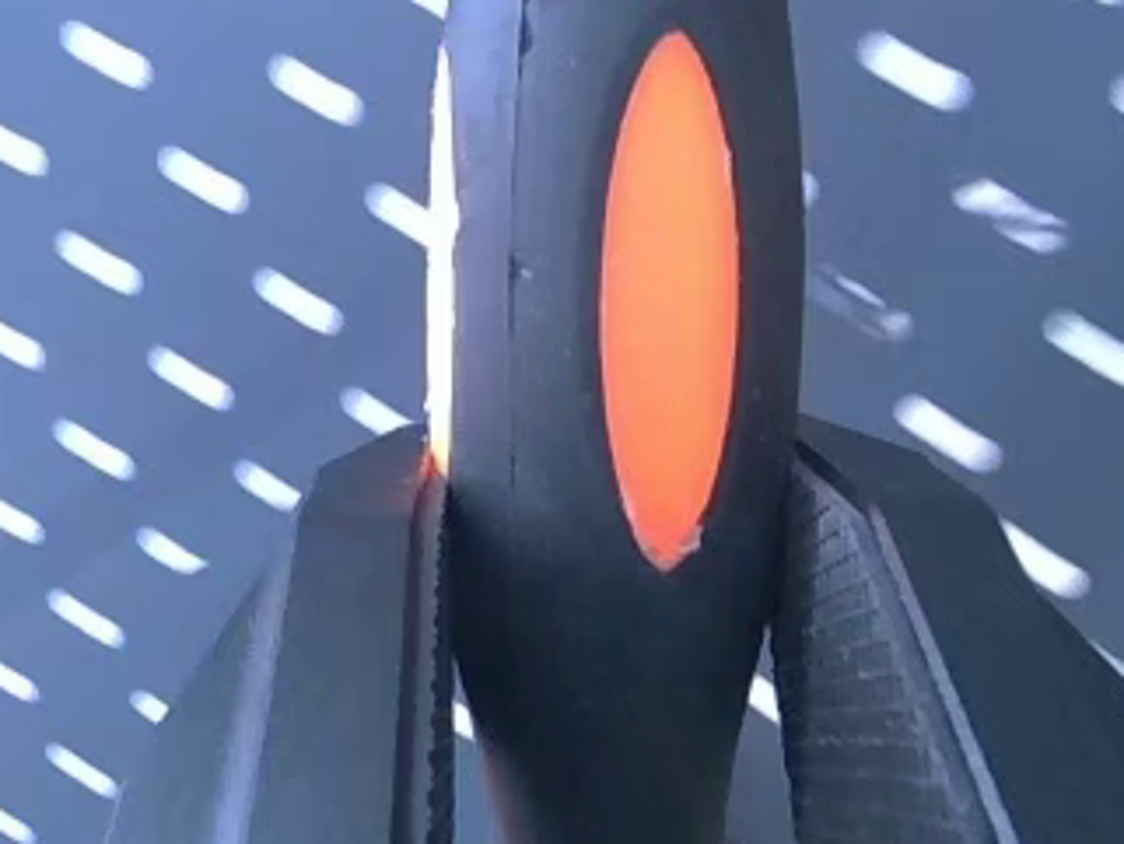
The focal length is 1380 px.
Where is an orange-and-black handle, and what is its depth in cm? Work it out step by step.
Pixel: (614, 134)
Endpoints: (449, 486), (786, 486)
Size in pixels = 786 - 449 = 337 px
Actual size ~ 2.1 cm
Depth = focal length * actual size / size in pixels = 1380 * 2.1 / 337 = 8.6 cm
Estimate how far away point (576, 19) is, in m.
0.079
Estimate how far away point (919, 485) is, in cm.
8.0
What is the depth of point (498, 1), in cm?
8.1
